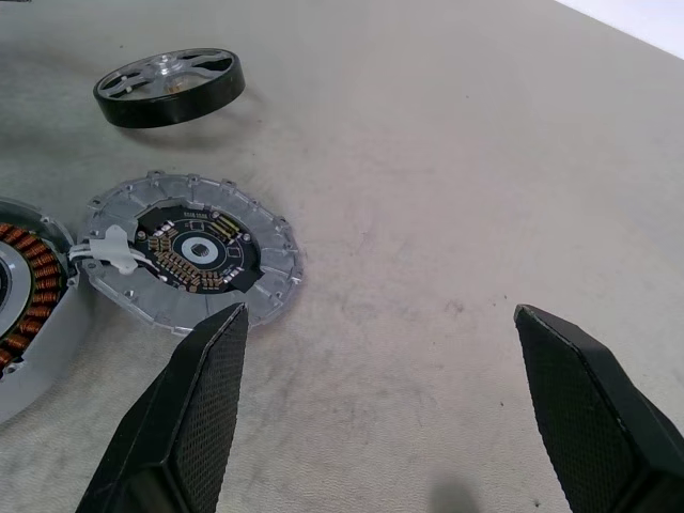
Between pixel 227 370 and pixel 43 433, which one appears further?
pixel 43 433

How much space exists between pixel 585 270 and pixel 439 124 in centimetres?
13.8

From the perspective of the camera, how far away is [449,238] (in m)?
0.23

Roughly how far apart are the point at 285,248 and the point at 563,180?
0.20 metres

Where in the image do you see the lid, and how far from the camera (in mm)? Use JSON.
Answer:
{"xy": [189, 250], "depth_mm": 177}

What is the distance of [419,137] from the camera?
0.28 m

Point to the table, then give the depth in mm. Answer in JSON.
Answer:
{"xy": [448, 140], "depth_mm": 285}

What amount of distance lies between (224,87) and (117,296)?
130 millimetres

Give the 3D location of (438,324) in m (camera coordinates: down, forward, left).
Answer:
(0.031, 0.192, -0.046)

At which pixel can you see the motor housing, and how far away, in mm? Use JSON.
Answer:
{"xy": [27, 298], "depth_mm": 141}

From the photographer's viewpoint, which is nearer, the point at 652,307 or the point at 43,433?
the point at 43,433

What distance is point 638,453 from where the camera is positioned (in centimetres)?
6.1

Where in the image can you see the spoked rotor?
[170, 86]

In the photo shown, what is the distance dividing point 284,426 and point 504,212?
174mm

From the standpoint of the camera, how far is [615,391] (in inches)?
2.74

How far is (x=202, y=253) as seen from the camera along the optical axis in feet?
0.59

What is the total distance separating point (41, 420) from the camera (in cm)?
13.9

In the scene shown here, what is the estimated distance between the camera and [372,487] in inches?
5.68

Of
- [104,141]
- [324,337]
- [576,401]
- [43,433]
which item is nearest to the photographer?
[576,401]

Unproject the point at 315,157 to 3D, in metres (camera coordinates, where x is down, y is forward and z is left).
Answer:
(-0.058, 0.251, 0.012)

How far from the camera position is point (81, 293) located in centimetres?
15.0
